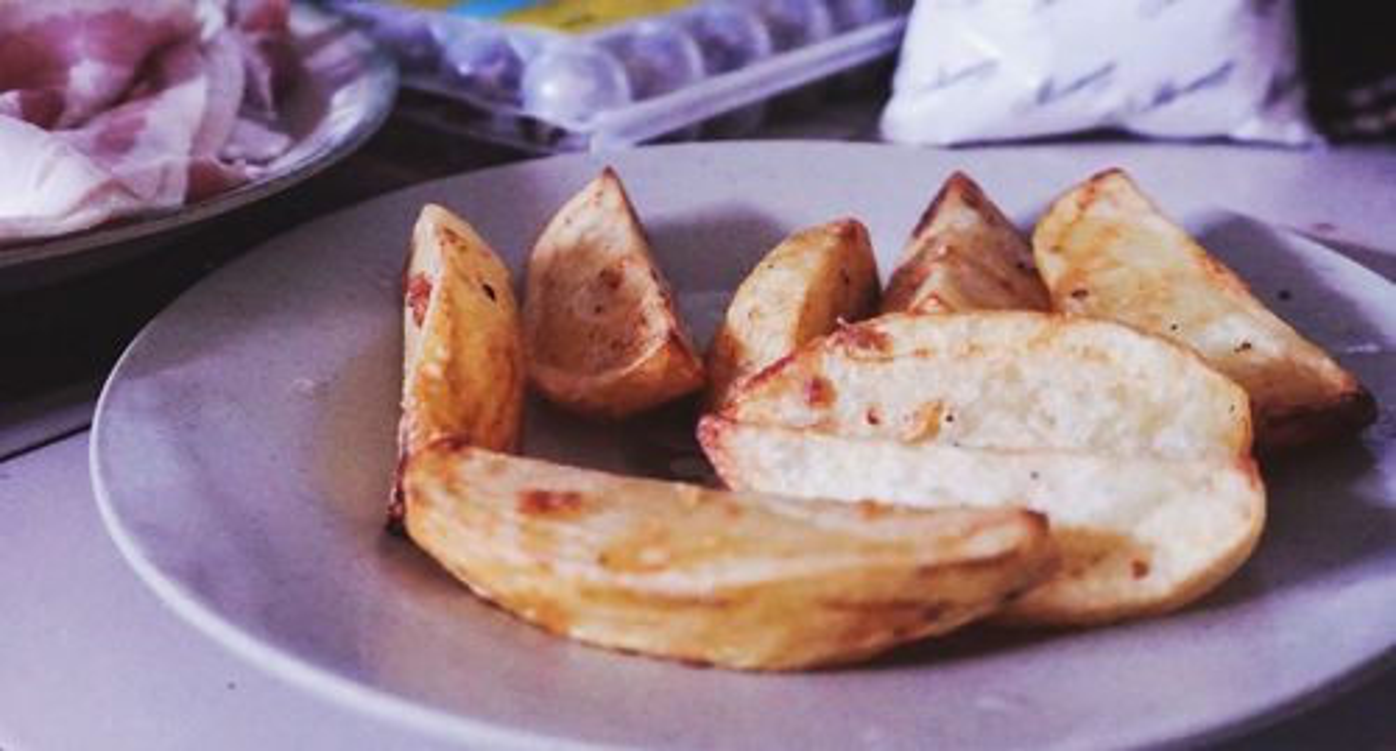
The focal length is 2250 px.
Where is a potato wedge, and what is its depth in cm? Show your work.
Location: (713, 559)
Opposite edges: (411, 531), (1037, 582)
Span in pixels = sqrt((1037 - 411)**2 + (582 - 531)**2) = 628 px
True span ~ 9.0 cm
Distance from the camera = focal length * true span / span in pixels = 2250 * 9.0 / 628 = 32.2 cm
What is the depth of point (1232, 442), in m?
0.359
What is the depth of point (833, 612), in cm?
31.8
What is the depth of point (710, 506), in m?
0.335
